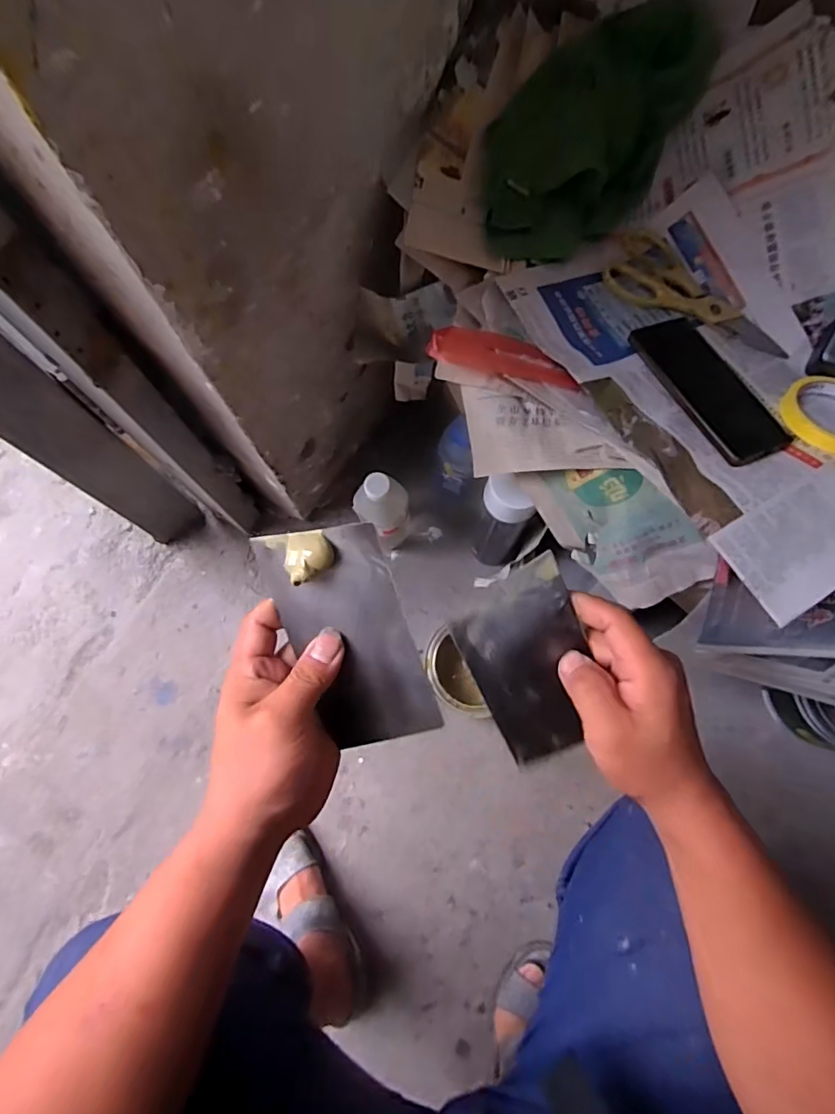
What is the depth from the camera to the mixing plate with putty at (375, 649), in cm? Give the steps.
Opposite edges: (284, 534), (363, 745)
Actual size across the line of sight ≈ 13.0 cm
Apparent size = √((363 - 284)² + (745 - 534)²) = 225 px
Focal length ≈ 540 px
Depth = focal length · actual size / apparent size = 540 · 13.0 / 225 = 31.2 cm
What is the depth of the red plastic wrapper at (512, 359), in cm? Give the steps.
Opposite edges: (428, 343), (579, 385)
Actual size across the line of sight ≈ 14.2 cm
Apparent size = √((579 - 428)² + (385 - 343)²) = 157 px
Depth = focal length · actual size / apparent size = 540 · 14.2 / 157 = 48.8 cm
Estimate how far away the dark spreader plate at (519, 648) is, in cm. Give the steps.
Opposite edges: (498, 583), (578, 744)
Actual size across the line of sight ≈ 11.2 cm
Apparent size = √((578 - 498)² + (744 - 583)²) = 180 px
Depth = focal length · actual size / apparent size = 540 · 11.2 / 180 = 33.6 cm
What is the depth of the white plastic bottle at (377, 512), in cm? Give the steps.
Opposite edges: (363, 482), (407, 537)
Actual size across the line of sight ≈ 9.6 cm
Apparent size = √((407 - 363)² + (537 - 482)²) = 70 px
Depth = focal length · actual size / apparent size = 540 · 9.6 / 70 = 74.1 cm
